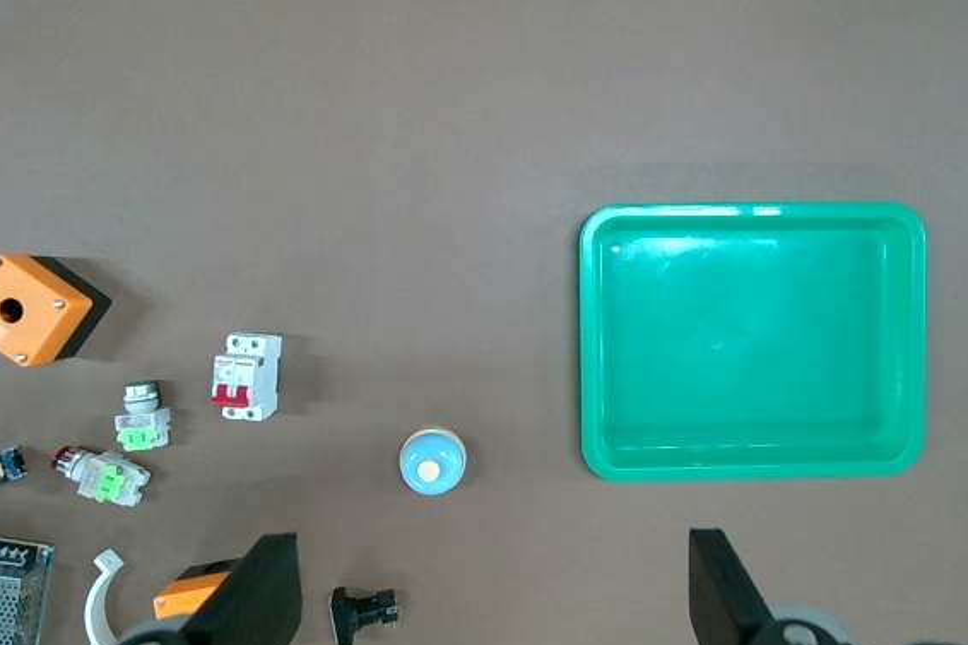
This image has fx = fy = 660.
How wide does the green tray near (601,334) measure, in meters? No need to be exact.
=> 0.34
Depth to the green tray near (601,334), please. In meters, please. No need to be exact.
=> 0.64
